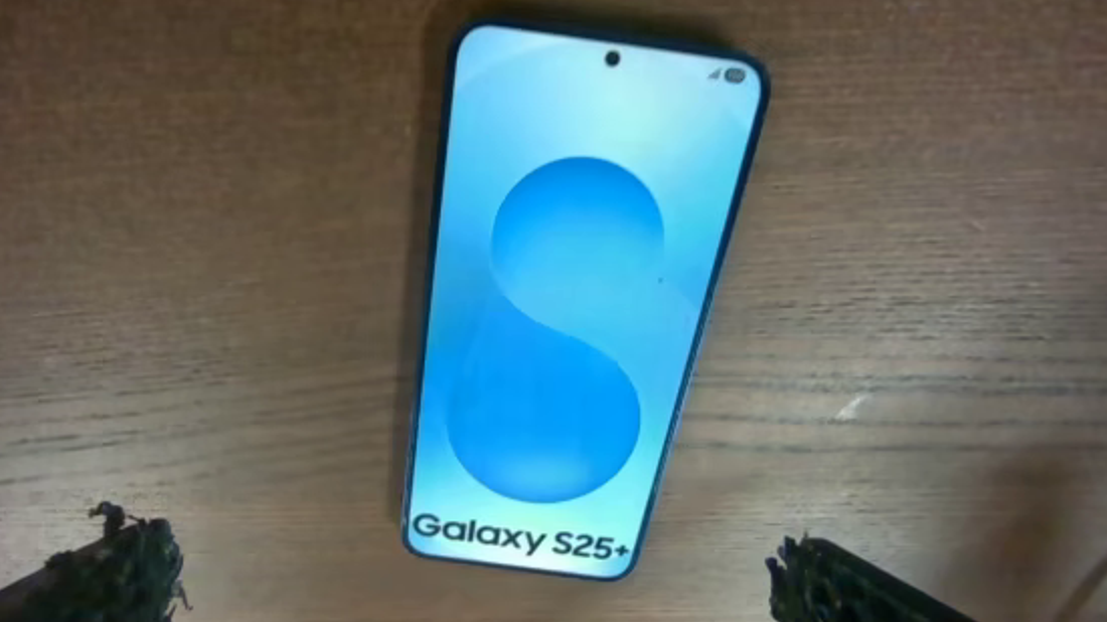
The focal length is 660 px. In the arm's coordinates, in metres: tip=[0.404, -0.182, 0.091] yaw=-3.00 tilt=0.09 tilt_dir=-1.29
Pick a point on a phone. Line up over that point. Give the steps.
Phone: at (598, 131)
Spot straight below the gripper: (491, 342)
Error right in the image ≈ 0.025 m
Error up in the image ≈ 0.056 m
Image right, in the arm's axes = (cos(yaw), sin(yaw)) = (cos(-3.00), sin(-3.00)) = (-0.990, -0.141)
Image up, in the arm's axes = (-sin(yaw), cos(yaw)) = (0.141, -0.990)
Move = error right × image right + error up × image up = 0.025 × (-0.990, -0.141) + 0.056 × (0.141, -0.990) = (-0.017, -0.059) m
Target = tip + move = (0.404, -0.182) + (-0.017, -0.059) = (0.387, -0.241) m
Distance to move = √((-0.017)² + (-0.059)²) = 0.061 m
Lined up before the move (within 0.02 m)? 0.061 ≥ 0.02, so no
